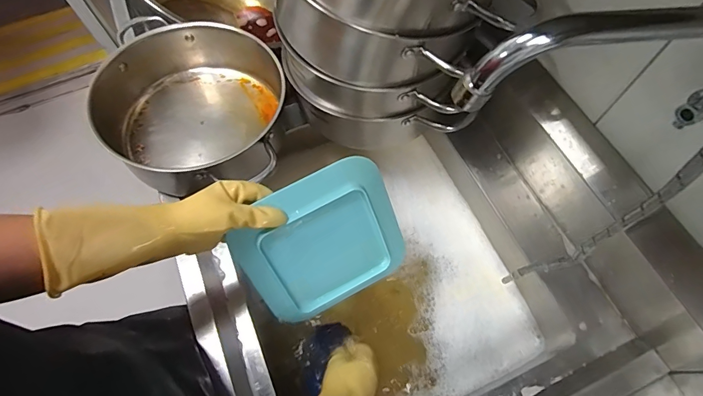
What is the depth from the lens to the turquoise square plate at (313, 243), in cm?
52.9
